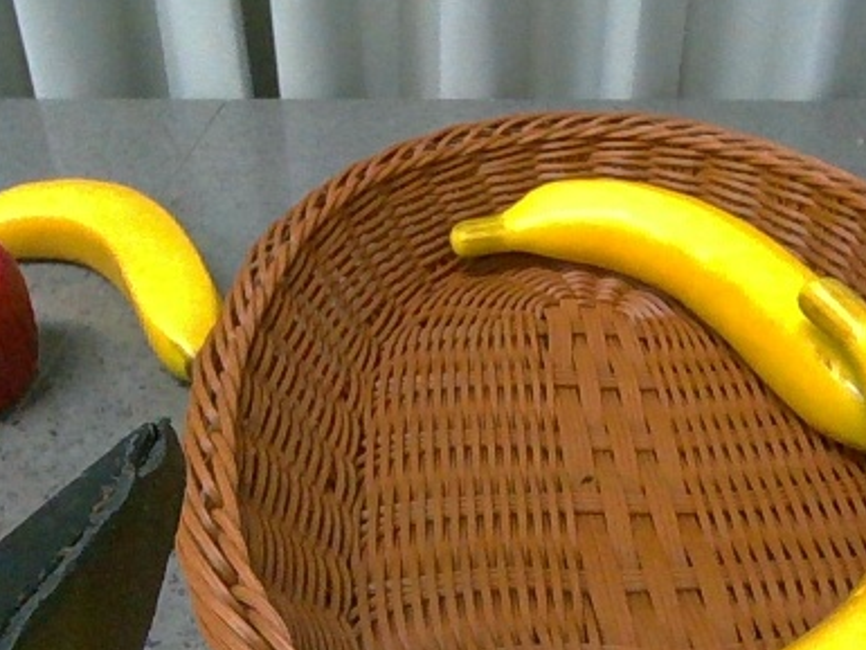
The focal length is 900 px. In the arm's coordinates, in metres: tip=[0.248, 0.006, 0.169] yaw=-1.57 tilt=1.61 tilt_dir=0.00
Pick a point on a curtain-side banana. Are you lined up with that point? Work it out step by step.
Curtain-side banana: at (693, 264)
Spot straight below the gripper: below the image
Gap right in the image ≈ 0.088 m
Gap up in the image ≈ 0.232 m
Image right, in the arm's axes = (cos(yaw), sin(yaw)) = (cos(-1.57), sin(-1.57)) = (0.001, -1.000)
Image up, in the arm's axes = (-sin(yaw), cos(yaw)) = (1.000, 0.001)
Move = gap right × image right + gap up × image up = 0.088 × (0.001, -1.000) + 0.232 × (1.000, 0.001) = (0.232, -0.088) m
New position = tip + move = (0.248, 0.006) + (0.232, -0.088) = (0.480, -0.082) m
Length of the move = √(0.232² + (-0.088)²) = 0.248 m
Lined up (within 0.02 m)? 0.248 ≥ 0.02, so no
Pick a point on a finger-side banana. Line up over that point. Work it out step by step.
Finger-side banana: at (849, 630)
Spot straight below the gripper: below the image
Gap right in the image ≈ 0.079 m
Gap up in the image ≈ 0.057 m
Image right, in the arm's axes = (cos(yaw), sin(yaw)) = (cos(-1.57), sin(-1.57)) = (0.001, -1.000)
Image up, in the arm's axes = (-sin(yaw), cos(yaw)) = (1.000, 0.001)
Move = gap right × image right + gap up × image up = 0.079 × (0.001, -1.000) + 0.057 × (1.000, 0.001) = (0.057, -0.079) m
New position = tip + move = (0.248, 0.006) + (0.057, -0.079) = (0.305, -0.073) m
Length of the move = √(0.057² + (-0.079)²) = 0.097 m
Already lined up (within 0.02 m)? 0.097 ≥ 0.02, so no
